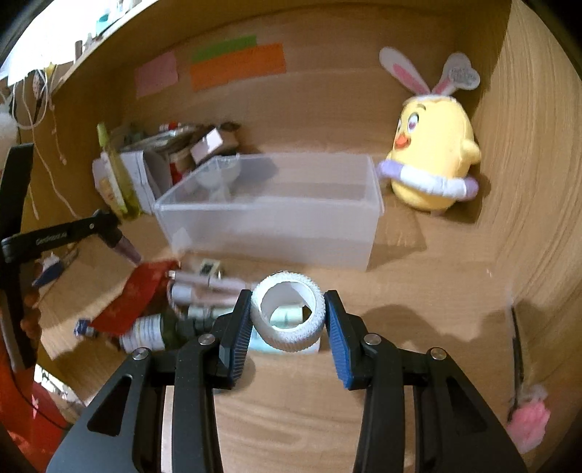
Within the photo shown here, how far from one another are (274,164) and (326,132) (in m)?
0.136

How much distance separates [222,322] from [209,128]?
400 millimetres

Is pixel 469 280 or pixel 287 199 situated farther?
pixel 287 199

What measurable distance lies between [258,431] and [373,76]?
1.603 feet

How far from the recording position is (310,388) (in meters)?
0.141

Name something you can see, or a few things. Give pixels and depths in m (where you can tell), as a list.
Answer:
- clear bin (269, 215)
- wooden desk (418, 277): 0.209 m
- white tape roll (287, 315): 0.183 m

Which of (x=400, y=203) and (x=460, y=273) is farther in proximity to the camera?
(x=400, y=203)

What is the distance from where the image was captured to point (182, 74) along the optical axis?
350mm

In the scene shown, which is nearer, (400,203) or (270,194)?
(400,203)

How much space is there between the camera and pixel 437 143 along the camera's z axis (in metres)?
0.216

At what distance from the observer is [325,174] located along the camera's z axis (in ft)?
1.077

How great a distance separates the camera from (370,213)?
0.182 meters

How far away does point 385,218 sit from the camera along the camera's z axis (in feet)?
0.979

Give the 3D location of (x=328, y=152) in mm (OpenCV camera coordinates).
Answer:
(82, -174, 409)

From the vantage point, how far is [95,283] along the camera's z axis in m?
0.252

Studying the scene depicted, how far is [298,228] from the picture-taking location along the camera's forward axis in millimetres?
214

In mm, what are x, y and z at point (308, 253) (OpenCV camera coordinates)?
(23, 13, 234)

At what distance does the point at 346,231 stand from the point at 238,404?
17.4cm
